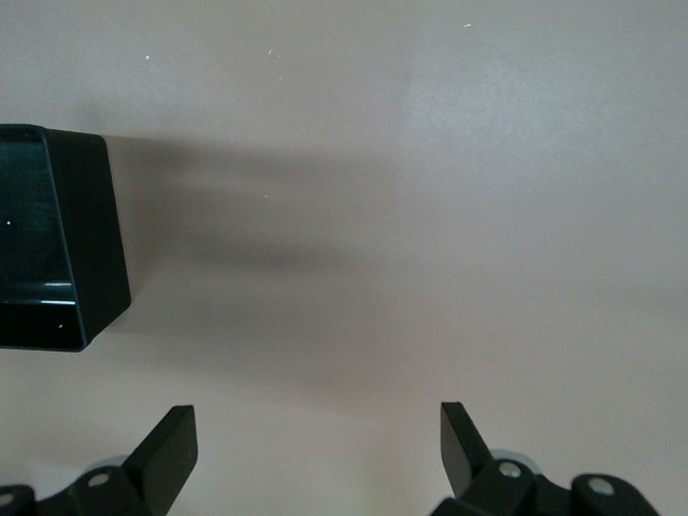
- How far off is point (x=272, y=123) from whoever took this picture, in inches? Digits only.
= 18.2
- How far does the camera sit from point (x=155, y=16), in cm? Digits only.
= 44.2
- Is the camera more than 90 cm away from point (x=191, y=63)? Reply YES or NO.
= NO.
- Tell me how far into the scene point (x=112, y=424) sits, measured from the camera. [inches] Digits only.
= 23.8
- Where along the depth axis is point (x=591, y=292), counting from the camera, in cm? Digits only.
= 47.8
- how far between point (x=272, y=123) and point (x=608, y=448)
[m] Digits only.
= 0.583
